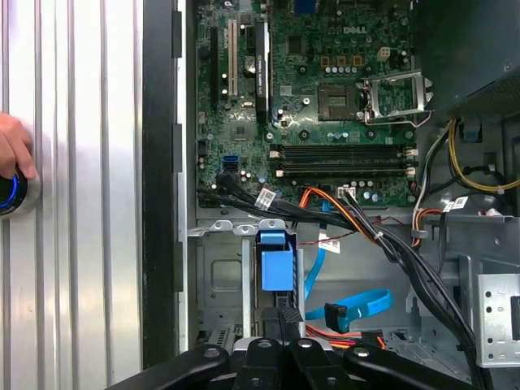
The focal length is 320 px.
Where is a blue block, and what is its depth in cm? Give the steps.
Pixel: (277, 262)
Edges: (277, 251), (277, 290)
Span in pixels = 290 - 251 = 39 px
Physical span: about 2.6 cm
Depth = focal length * physical span / span in pixels = 320 * 2.6 / 39 = 21.3 cm
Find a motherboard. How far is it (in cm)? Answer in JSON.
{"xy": [288, 67], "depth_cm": 36.6}
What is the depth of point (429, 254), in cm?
31.3
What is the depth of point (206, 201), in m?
0.35
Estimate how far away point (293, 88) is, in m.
0.36
